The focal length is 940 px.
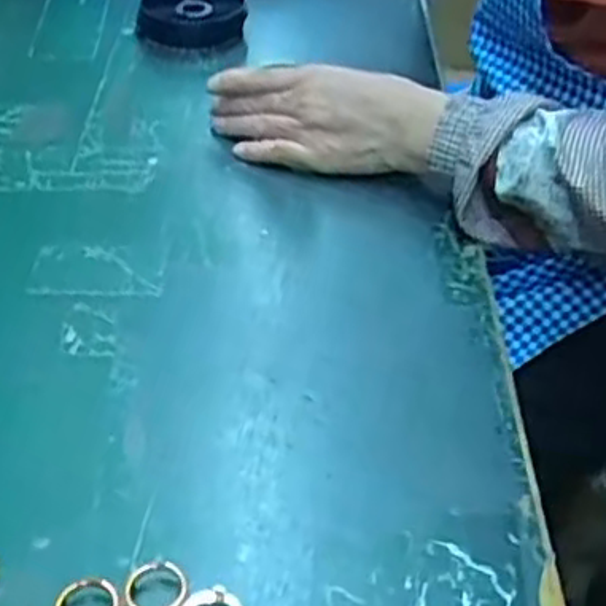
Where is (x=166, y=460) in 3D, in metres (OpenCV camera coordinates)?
(-0.068, 0.079, 0.476)

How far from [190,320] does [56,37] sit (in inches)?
14.51

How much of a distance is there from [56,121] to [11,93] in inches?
2.14

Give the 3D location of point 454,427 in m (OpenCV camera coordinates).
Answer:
(0.081, 0.066, 0.495)

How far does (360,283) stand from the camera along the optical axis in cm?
57.4

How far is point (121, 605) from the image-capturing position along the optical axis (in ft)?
1.332

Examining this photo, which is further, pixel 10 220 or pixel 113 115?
pixel 113 115

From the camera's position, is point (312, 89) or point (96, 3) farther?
point (96, 3)

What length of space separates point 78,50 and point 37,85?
66 millimetres

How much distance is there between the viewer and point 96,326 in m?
0.541

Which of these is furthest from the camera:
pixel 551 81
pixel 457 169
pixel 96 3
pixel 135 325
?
pixel 96 3

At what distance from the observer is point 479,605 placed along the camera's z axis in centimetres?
41.5

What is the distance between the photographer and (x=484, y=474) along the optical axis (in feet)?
1.541

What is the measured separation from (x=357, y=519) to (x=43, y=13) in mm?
574

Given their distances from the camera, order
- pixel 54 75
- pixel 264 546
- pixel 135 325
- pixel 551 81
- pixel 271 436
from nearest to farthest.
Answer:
pixel 264 546, pixel 271 436, pixel 135 325, pixel 551 81, pixel 54 75

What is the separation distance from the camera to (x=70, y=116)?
70.2cm

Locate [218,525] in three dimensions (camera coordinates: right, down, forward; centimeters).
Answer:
(-4.0, 10.6, 44.8)

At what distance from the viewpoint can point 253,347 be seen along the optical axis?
53.4 cm

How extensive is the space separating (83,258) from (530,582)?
330mm

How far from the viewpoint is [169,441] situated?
48.7 centimetres

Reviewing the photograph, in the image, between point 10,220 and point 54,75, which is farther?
point 54,75

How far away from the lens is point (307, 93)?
0.653 m

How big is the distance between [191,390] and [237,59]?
0.354 metres
